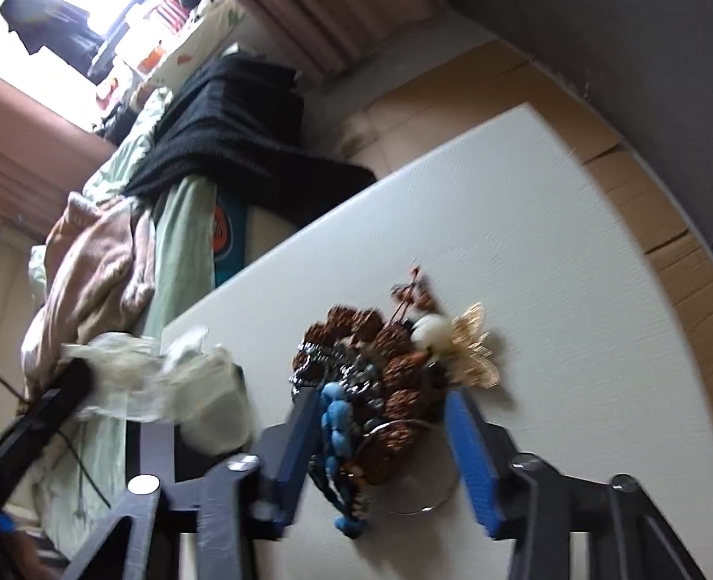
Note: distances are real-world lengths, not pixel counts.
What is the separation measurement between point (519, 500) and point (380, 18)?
5.127ft

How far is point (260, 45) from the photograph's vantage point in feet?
3.794

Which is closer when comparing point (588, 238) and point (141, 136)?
point (588, 238)

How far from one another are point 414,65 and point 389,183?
3.690ft

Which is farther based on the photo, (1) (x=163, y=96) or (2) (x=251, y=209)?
(1) (x=163, y=96)

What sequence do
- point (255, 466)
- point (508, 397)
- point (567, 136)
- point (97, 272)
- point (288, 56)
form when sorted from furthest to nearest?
point (288, 56)
point (567, 136)
point (97, 272)
point (508, 397)
point (255, 466)

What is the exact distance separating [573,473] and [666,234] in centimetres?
60.0

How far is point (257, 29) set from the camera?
3.605 feet

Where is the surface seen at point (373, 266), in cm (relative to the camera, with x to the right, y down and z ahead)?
(1.1, -1.5, 21.8)

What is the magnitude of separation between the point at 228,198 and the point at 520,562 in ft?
2.318

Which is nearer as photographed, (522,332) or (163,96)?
(522,332)

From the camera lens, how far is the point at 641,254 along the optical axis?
0.400 feet

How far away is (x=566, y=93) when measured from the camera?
2.175 feet

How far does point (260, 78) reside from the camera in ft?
2.959

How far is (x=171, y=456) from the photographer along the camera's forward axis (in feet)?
0.596

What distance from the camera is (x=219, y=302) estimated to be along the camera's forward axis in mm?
310

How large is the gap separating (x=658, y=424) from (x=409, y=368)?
12.1cm

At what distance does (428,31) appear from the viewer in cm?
112.0

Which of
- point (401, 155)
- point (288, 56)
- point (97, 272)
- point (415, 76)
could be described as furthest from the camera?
point (288, 56)

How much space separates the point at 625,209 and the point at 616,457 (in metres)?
0.611

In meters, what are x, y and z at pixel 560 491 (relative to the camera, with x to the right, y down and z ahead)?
(0.045, 0.044, 0.057)

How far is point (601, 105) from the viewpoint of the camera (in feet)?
1.815

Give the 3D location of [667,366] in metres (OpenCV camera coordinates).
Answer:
(0.131, 0.030, 0.100)
